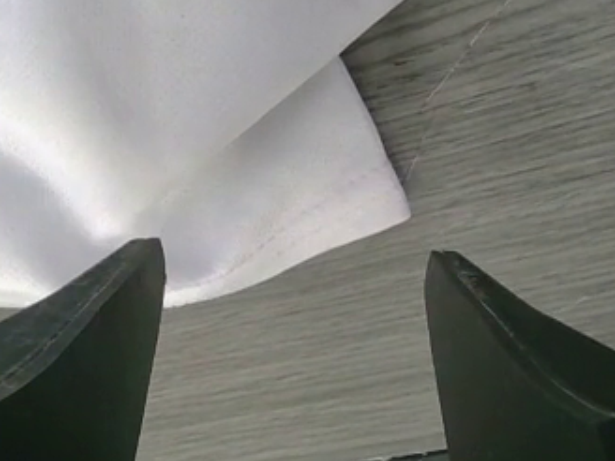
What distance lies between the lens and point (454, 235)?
18.7cm

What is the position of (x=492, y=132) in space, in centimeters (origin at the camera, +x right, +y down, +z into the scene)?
(4.3, -2.3, 17.0)

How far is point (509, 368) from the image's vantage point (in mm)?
92

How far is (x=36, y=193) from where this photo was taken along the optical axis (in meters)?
0.189

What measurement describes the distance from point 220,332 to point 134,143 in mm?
63

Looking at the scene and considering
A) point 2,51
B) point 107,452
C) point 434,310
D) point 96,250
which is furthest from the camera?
point 96,250

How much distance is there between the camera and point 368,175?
178 mm

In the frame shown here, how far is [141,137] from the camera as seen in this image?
178 millimetres

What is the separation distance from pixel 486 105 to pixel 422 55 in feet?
0.063

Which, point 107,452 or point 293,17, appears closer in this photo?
point 107,452

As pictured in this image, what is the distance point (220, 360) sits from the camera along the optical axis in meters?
0.220

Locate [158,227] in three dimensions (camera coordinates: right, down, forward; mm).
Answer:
(-38, -1, 189)

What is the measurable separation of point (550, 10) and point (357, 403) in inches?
5.01

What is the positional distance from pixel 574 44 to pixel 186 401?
0.153 m

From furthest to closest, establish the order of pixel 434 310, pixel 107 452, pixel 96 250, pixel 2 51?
pixel 96 250 → pixel 2 51 → pixel 434 310 → pixel 107 452

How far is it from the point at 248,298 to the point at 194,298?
0.71 inches

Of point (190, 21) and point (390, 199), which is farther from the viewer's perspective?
point (390, 199)

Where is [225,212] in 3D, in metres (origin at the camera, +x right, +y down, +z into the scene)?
(-0.021, -0.005, 0.185)

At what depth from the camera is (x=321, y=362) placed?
21.6 cm

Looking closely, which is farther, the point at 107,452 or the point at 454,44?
the point at 454,44

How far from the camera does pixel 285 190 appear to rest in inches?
7.18

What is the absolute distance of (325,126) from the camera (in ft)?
0.564
